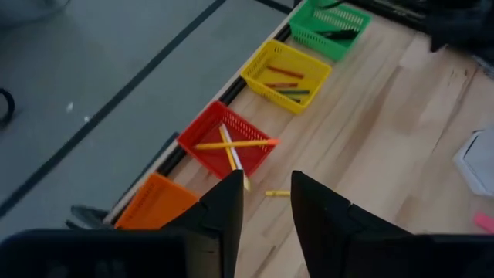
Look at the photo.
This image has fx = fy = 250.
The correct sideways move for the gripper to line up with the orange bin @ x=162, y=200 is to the left.
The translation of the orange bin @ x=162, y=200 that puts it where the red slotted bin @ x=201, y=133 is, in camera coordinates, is 7 centimeters right, 13 centimeters up and 3 centimeters forward.
